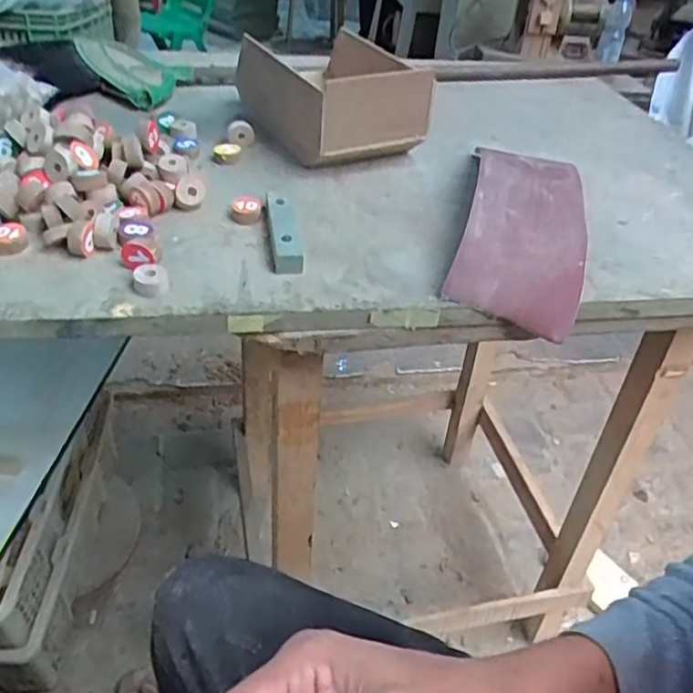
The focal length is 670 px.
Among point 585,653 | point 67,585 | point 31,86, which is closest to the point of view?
point 585,653

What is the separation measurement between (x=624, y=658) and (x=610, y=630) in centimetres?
1.3

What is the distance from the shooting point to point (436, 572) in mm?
1193

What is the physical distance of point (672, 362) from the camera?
71.9 cm

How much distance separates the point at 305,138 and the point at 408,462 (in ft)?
2.901

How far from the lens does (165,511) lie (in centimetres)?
122.3

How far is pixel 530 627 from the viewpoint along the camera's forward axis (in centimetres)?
109.2

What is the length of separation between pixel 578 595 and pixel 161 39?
96.38 inches

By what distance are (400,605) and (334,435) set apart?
14.95 inches

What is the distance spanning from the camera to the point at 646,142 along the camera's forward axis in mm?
720

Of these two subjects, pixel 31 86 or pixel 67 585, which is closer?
pixel 31 86

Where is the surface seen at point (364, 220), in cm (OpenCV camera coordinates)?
(1.5, -10.9, 58.0)

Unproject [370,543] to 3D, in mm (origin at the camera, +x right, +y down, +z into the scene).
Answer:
(44, 359, 1231)

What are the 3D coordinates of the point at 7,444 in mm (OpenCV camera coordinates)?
(-472, 137, 939)

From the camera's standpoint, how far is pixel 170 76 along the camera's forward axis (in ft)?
2.506

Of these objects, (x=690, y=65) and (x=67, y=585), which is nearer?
(x=67, y=585)

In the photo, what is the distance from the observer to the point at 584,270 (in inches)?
20.63

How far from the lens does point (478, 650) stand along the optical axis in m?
1.068

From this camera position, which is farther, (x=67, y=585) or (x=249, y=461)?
(x=249, y=461)

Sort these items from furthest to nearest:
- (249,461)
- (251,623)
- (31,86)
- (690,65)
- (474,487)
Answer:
(690,65) → (474,487) → (249,461) → (31,86) → (251,623)

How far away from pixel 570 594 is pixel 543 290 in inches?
24.95

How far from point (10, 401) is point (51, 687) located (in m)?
0.416

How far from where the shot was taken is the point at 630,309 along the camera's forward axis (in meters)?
0.514
